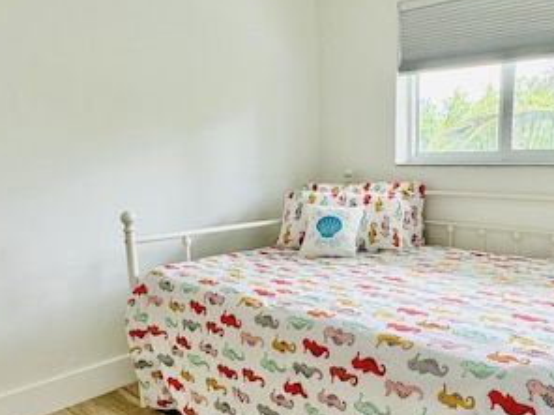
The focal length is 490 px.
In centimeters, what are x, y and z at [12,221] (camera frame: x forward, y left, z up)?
(221, 97, -7)

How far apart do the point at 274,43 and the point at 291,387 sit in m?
2.08

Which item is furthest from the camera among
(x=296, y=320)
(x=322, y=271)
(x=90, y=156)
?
(x=90, y=156)

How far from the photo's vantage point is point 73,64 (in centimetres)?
232

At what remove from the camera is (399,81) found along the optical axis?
270 centimetres

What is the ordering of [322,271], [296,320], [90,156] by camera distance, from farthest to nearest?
[90,156] → [322,271] → [296,320]

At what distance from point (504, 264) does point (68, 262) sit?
6.13 feet

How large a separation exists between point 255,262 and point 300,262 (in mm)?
193

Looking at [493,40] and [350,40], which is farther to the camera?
[350,40]

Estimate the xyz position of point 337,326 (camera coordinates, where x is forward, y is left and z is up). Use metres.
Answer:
(1.36, -0.18, -0.34)

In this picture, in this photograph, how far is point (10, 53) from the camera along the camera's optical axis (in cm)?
219

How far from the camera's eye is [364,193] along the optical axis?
2.50 m

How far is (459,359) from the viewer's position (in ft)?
3.46

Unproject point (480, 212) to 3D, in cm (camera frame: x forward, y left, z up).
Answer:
(231, -104, -2)

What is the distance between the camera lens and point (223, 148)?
277 centimetres

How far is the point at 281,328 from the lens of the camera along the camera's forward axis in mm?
1517

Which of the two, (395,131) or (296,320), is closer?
(296,320)

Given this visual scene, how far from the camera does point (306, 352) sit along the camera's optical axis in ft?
4.69

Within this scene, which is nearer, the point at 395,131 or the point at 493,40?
the point at 493,40

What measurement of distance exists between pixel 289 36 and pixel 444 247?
5.06 ft

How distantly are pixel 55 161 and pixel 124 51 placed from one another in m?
0.57

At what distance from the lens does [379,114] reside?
2793 millimetres

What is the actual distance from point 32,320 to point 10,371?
8.3 inches
